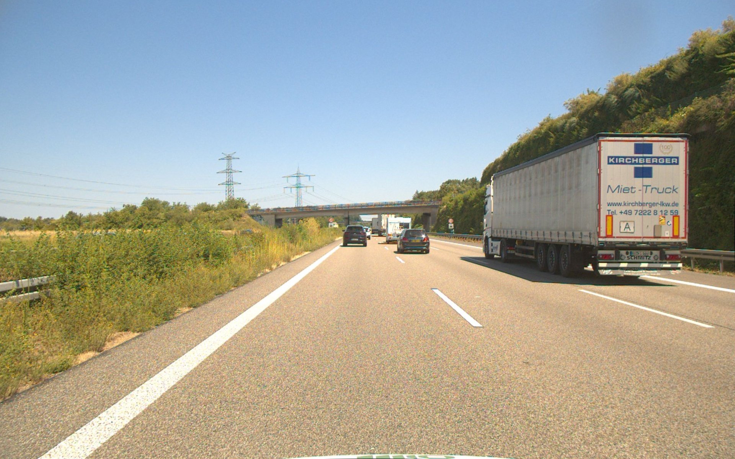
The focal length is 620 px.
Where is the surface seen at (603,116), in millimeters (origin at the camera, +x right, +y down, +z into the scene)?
(21640, -9861, 58278)

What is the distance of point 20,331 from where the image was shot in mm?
6928

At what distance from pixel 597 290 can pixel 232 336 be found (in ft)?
32.2

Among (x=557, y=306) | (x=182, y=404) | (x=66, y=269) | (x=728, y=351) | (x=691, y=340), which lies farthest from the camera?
(x=557, y=306)

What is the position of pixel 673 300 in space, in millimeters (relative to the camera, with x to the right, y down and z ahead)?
(6406, 1526, 13190)

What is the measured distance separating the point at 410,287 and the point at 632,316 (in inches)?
242

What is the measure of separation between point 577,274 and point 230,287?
34.3ft

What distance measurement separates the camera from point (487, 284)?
16879 mm

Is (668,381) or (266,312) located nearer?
(668,381)

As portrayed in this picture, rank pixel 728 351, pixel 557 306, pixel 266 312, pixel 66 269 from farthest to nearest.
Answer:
pixel 557 306
pixel 266 312
pixel 66 269
pixel 728 351

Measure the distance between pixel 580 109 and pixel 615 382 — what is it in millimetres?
64629

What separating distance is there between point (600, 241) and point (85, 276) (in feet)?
43.1

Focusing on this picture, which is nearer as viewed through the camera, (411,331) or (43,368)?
(43,368)

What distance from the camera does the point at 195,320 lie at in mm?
10047

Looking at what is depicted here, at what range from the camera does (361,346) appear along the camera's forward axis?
26.2 feet

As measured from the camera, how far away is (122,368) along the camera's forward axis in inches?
259

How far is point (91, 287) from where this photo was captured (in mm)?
9645

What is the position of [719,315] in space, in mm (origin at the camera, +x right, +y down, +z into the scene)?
(6164, 1525, 11012)

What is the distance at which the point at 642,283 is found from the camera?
56.6 feet

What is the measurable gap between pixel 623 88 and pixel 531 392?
5430 cm

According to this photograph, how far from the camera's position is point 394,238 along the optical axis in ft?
193

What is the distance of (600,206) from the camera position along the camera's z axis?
56.0 ft

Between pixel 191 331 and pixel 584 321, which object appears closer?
pixel 191 331
